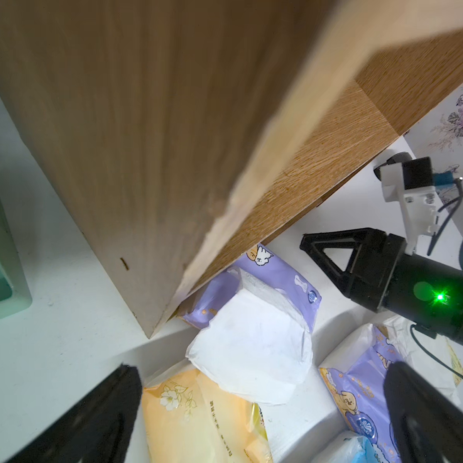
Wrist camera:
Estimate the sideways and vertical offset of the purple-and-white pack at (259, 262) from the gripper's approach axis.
0.5 centimetres to the left, 7.3 centimetres down
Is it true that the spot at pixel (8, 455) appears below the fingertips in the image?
Yes
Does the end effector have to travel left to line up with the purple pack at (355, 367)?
No
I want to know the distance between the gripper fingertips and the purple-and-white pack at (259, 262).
19.1 centimetres
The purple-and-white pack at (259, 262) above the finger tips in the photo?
Yes
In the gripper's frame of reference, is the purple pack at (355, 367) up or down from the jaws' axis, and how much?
19.1 centimetres down
